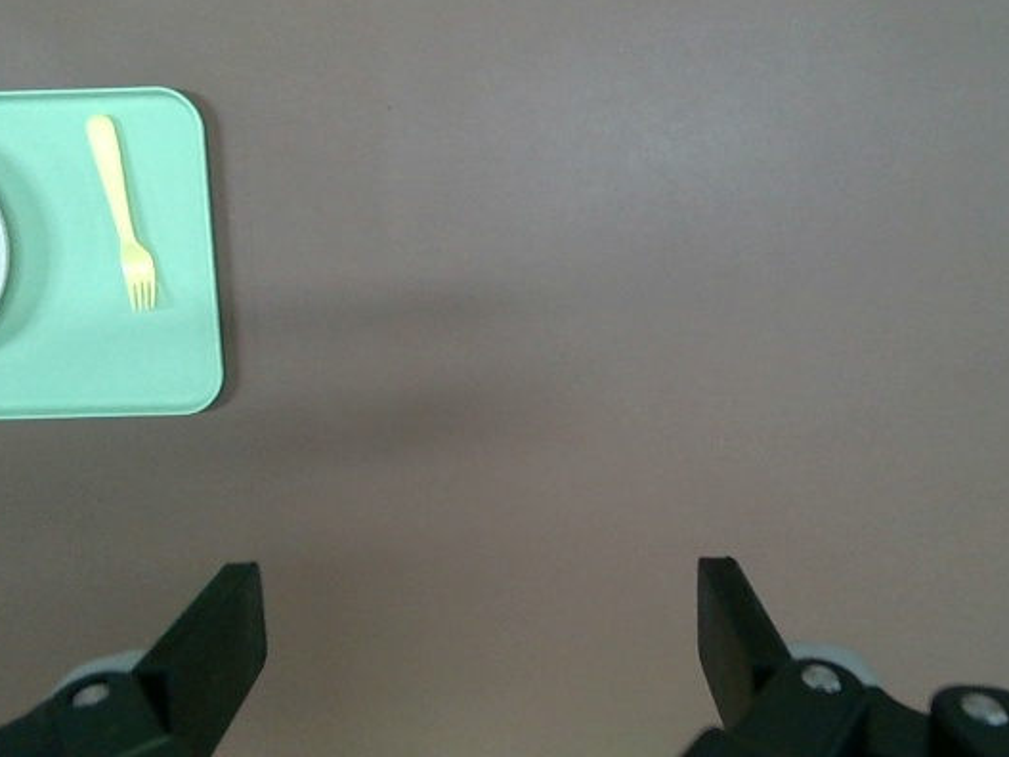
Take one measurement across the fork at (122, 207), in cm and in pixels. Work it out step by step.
True span: about 15.8 cm
Opposite edges: (100, 116), (148, 308)
Span in pixels = sqrt((148 - 100)^2 + (308 - 116)^2) = 198 px
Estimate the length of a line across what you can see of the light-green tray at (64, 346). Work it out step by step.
True span: about 26.7 cm
Opposite edges: (61, 90), (69, 415)
Span in pixels = sqrt((69 - 61)^2 + (415 - 90)^2) = 325 px
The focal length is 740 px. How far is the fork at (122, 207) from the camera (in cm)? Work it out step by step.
Distance from the camera = focal length * true span / span in pixels = 740 * 15.8 / 198 = 59.1 cm
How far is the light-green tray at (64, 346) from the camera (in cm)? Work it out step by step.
Distance from the camera = focal length * true span / span in pixels = 740 * 26.7 / 325 = 60.8 cm
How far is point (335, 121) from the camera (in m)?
0.591
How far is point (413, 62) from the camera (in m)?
0.585
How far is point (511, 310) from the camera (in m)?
0.612
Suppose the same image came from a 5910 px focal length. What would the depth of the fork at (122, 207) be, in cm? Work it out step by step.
Distance from the camera = focal length * true span / span in pixels = 5910 * 15.8 / 198 = 471.6 cm
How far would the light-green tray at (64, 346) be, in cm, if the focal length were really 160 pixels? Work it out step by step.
Distance from the camera = focal length * true span / span in pixels = 160 * 26.7 / 325 = 13.1 cm
